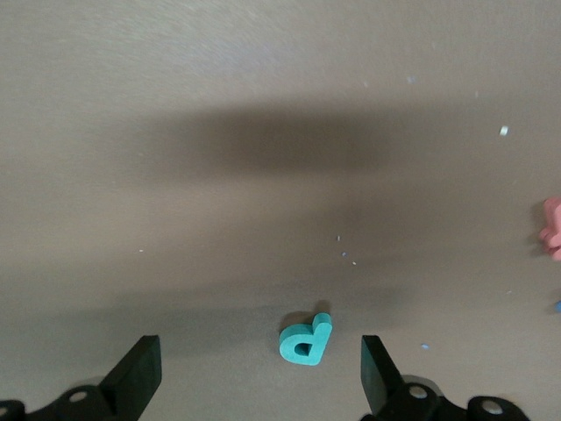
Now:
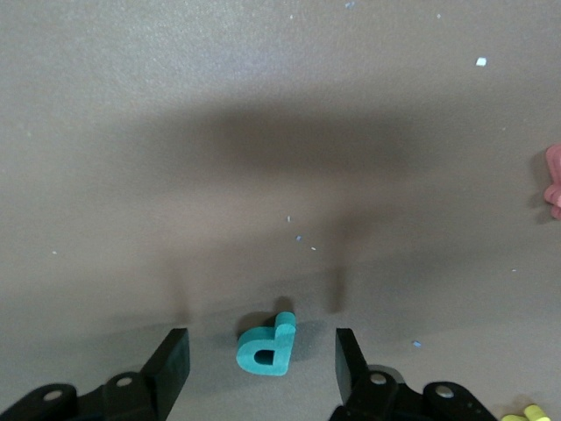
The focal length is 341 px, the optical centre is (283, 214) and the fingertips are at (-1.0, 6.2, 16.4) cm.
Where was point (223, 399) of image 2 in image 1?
[259, 382]
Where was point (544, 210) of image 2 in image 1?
[537, 247]
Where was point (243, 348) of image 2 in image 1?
[286, 341]
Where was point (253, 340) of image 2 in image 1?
[295, 334]
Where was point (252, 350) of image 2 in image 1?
[294, 343]
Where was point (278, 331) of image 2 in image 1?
[318, 328]
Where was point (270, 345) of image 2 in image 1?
[309, 339]
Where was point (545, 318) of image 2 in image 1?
[529, 332]
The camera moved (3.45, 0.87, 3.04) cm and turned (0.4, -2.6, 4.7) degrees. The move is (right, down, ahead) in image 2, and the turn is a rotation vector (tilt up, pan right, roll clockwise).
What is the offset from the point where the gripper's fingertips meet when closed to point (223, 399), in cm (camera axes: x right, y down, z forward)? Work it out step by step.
Match in image 1: (259, 382)
Lens distortion: small
With the camera's turn undone = (259, 382) rotated by (-0.4, 2.6, -4.7) degrees = (288, 386)
Disparity in x = 288 - 223 = 65 px
Pixels from centre = 288 - 283 = 5 px
Depth = (focal length * move right - pixels from centre * move ahead) / disparity = (341 * 3.45 - 5 * 3.04) / 65 = (1176.45 - 15.2) / 65 = 1161.25 / 65 = 17.9 cm
Right of the camera ~ -3.2 cm
Down from the camera ~ 9.9 cm
From the fingertips = (right, down, depth) - fingertips = (-3.2, 9.9, 17.9) - (-1.0, 6.2, 16.4) = (-2.2, 3.7, 1.5) cm
Between the fingers? no
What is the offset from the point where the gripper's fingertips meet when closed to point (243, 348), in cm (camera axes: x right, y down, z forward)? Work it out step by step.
Match in image 1: (286, 341)
Lens distortion: small
With the camera's turn undone = (286, 341) rotated by (-0.4, 2.6, -4.7) degrees = (312, 343)
Disparity in x = 312 - 243 = 69 px
Pixels from centre = 312 - 283 = 29 px
Depth = (focal length * move right - pixels from centre * move ahead) / disparity = (341 * 3.45 - 29 * 3.04) / 69 = (1176.45 - 88.16) / 69 = 1088.29 / 69 = 15.8 cm
Right of the camera = (x - centre x) * depth / focal length = (243 - 283) * 15.8 / 341 = -1.9 cm
Down from the camera = (y - centre y) * depth / focal length = (348 - 214) * 15.8 / 341 = 6.2 cm
From the fingertips = (right, down, depth) - fingertips = (-1.9, 6.2, 15.8) - (-1.0, 6.2, 16.4) = (-0.9, 0.0, -0.6) cm
Between the fingers? yes
